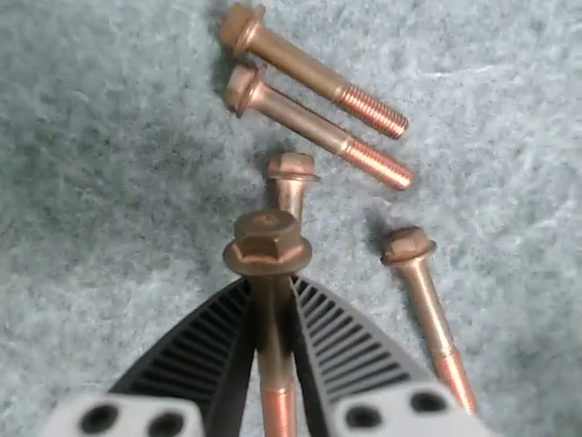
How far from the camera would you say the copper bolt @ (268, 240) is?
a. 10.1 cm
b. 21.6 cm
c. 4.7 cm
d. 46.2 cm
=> a
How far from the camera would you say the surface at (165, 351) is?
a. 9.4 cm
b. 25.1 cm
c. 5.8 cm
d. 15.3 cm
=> a
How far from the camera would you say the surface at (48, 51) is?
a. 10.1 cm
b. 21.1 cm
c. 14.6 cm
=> c
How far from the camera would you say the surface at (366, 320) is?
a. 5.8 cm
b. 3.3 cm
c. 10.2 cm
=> c
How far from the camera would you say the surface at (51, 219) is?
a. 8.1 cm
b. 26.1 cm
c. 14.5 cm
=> c
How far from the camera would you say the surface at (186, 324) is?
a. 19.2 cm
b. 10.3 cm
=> b
